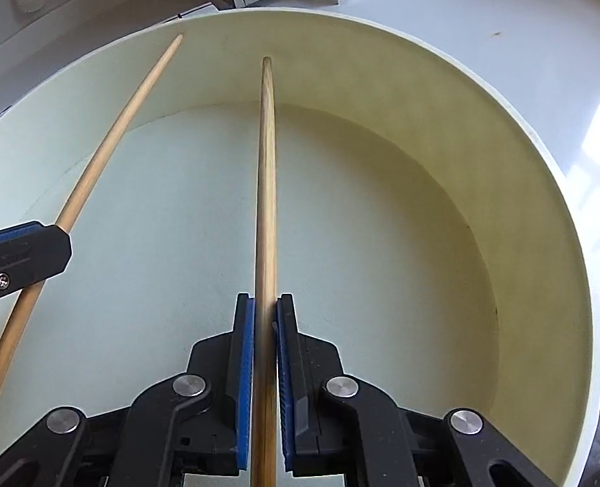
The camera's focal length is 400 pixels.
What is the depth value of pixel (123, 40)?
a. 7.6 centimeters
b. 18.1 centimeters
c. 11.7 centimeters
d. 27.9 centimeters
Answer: b
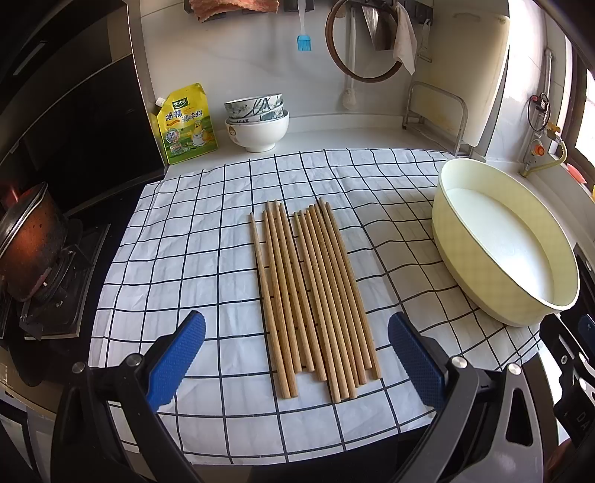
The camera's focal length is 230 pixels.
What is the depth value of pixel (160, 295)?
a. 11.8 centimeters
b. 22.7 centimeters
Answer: b
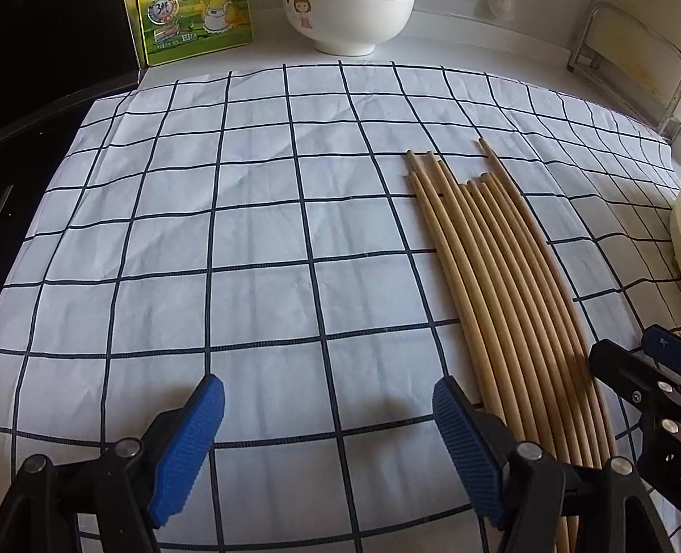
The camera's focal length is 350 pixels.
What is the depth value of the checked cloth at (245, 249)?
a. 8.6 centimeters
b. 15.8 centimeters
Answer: b
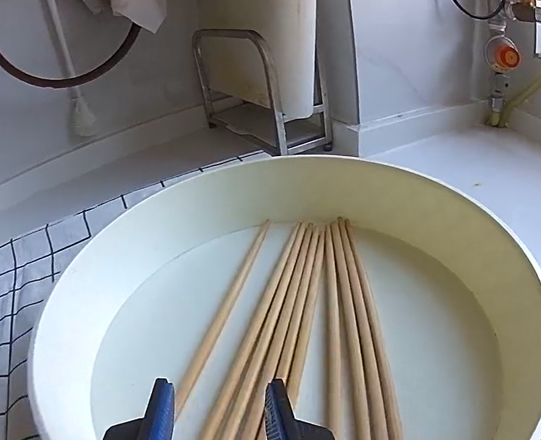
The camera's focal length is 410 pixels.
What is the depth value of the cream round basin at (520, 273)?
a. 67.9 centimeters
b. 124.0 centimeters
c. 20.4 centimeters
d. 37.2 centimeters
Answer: c
